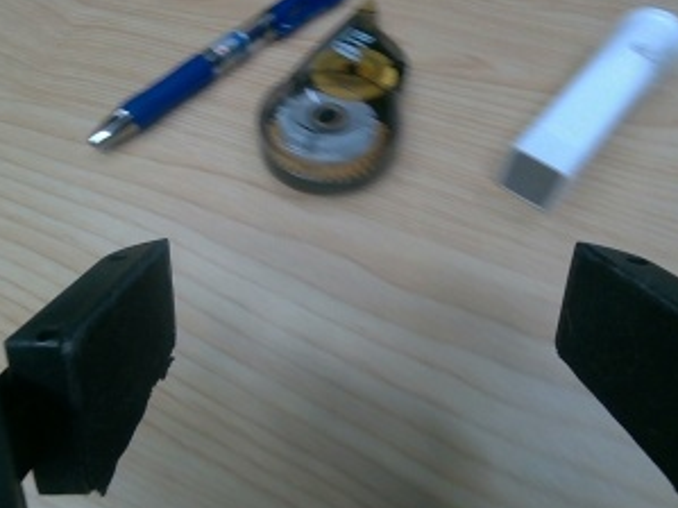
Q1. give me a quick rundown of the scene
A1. A wood-grain table seen from above, with two black gripper fingers reaching in from the left and right edges. Toward the top there's a blue pen, a correction tape dispenser and a white stick-like object with a grey end. The space between the fingers is empty.

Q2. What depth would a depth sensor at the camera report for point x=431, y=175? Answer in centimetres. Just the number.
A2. 17.2

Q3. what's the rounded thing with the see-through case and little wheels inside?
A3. It looks like a correction tape dispenser.

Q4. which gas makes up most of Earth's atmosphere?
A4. Nitrogen

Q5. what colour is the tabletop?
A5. Light wood, pale tan

